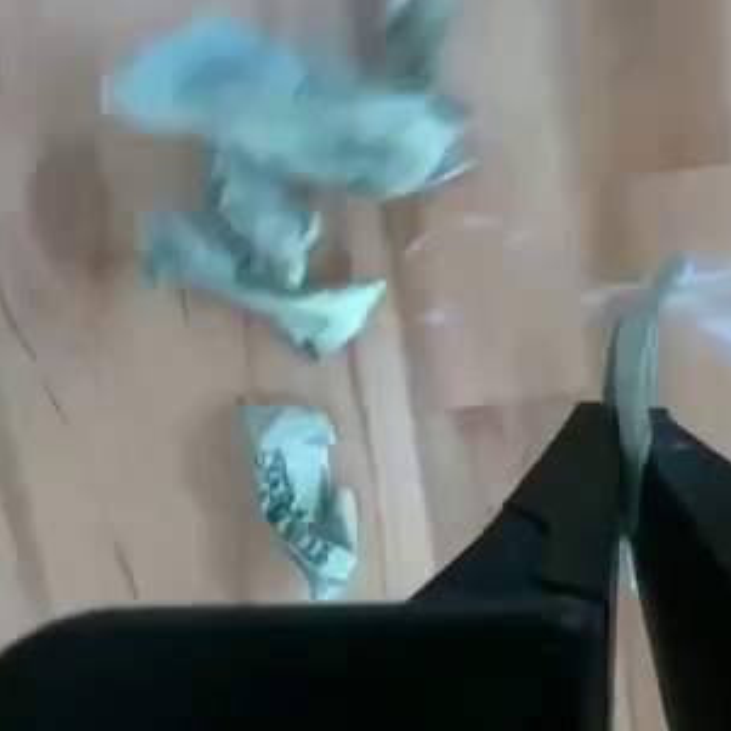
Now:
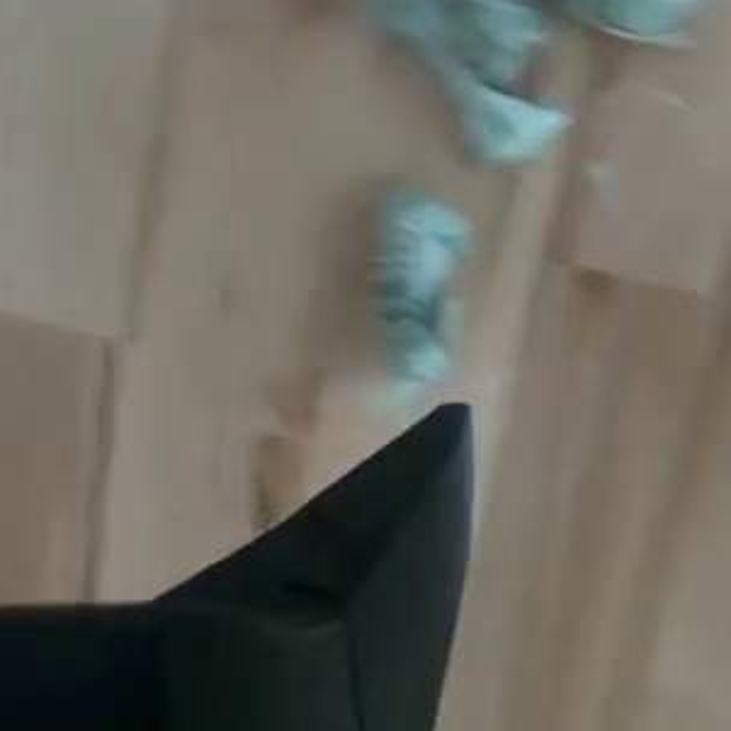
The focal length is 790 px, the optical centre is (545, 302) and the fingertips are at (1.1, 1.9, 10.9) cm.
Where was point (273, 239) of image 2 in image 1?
[146, 501]
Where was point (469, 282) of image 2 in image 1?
[349, 471]
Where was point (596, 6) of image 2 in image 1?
[357, 186]
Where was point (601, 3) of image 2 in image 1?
[360, 182]
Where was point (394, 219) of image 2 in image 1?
[257, 440]
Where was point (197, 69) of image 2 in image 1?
[6, 367]
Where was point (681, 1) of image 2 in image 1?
[439, 149]
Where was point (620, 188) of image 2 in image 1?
[463, 323]
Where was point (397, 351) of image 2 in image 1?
[303, 564]
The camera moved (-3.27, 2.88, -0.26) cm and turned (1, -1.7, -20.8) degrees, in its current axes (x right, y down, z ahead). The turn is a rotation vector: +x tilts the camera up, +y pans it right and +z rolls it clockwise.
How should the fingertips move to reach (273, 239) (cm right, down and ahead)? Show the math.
In image 1: (146, 501)
Lens distortion: small
Corrected for the turn = (146, 501) rotated by (-1, 1.7, 20.8) degrees = (127, 363)
Disparity in x = 127 - 273 = -146 px
Pixels from centre = 127 - 545 = -418 px
Depth = (focal length * move right - pixels from centre * move ahead) / disparity = (790 * (-3.27) - (-418) * (-0.26)) / (-146) = (-2583.3 - 108.68) / (-146) = -2691.98 / (-146) = 18.4 cm
Right of the camera = (x - centre x) * depth / focal length = (273 - 545) * 18.4 / 790 = -6.3 cm
Down from the camera = (y - centre y) * depth / focal length = (239 - 302) * 18.4 / 790 = -1.5 cm
From the fingertips = (right, down, depth) - fingertips = (-6.3, -1.5, 18.4) - (1.1, 1.9, 10.9) = (-7.4, -3.4, 7.5) cm
Between the fingers? no
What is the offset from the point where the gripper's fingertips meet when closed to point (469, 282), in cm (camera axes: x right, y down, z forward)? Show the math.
In image 1: (349, 471)
Lens distortion: small
Corrected for the turn = (349, 471) rotated by (-1, 1.7, 20.8) degrees = (323, 408)
Disparity in x = 323 - 469 = -146 px
Pixels from centre = 323 - 545 = -222 px
Depth = (focal length * move right - pixels from centre * move ahead) / disparity = (790 * (-3.27) - (-222) * (-0.26)) / (-146) = (-2583.3 - 57.72) / (-146) = -2641.02 / (-146) = 18.1 cm
Right of the camera = (x - centre x) * depth / focal length = (469 - 545) * 18.1 / 790 = -1.7 cm
Down from the camera = (y - centre y) * depth / focal length = (282 - 302) * 18.1 / 790 = -0.5 cm
From the fingertips = (right, down, depth) - fingertips = (-1.7, -0.5, 18.1) - (1.1, 1.9, 10.9) = (-2.8, -2.4, 7.2) cm
Between the fingers? no
